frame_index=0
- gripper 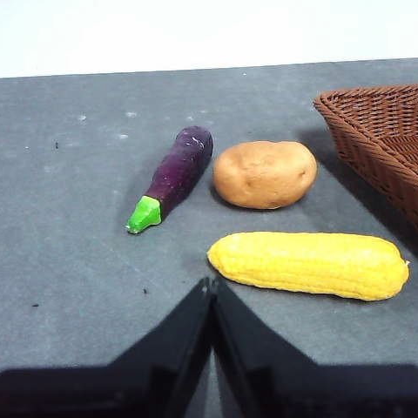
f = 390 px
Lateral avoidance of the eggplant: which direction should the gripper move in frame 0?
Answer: right
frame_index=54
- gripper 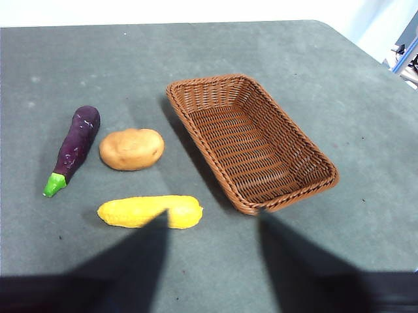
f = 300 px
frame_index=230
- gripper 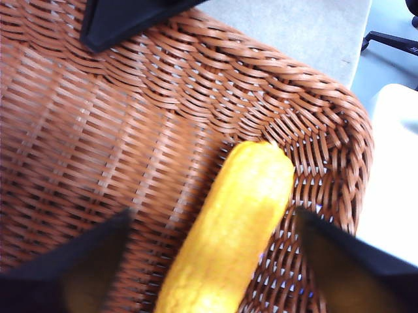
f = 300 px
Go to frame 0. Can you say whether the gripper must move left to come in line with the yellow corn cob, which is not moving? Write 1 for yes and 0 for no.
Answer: 0
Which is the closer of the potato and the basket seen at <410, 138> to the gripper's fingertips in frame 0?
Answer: potato
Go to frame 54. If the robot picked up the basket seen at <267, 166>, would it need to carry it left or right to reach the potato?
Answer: left
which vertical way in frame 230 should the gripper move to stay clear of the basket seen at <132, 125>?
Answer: down
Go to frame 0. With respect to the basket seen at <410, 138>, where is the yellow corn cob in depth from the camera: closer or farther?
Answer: closer
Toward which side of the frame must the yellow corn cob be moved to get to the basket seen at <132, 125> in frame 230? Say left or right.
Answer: left
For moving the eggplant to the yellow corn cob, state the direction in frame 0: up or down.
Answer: down
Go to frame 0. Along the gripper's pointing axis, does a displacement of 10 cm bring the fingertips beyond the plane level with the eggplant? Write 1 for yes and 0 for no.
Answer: 0
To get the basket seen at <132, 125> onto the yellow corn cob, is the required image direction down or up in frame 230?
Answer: down
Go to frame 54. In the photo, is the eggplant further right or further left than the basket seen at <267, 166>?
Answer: left
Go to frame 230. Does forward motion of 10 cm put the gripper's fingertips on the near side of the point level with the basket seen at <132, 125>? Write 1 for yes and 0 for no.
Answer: 0
